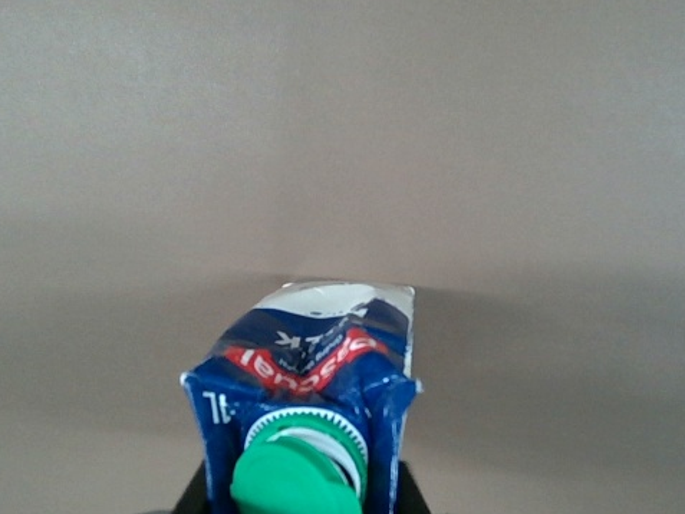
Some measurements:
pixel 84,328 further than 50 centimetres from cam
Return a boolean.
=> False
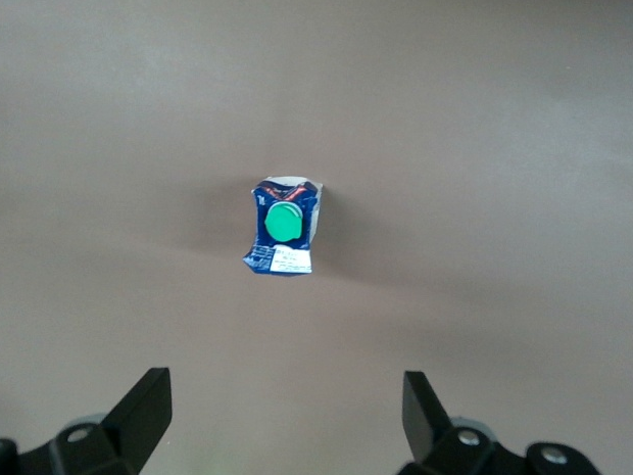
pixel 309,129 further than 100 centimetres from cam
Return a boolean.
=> False
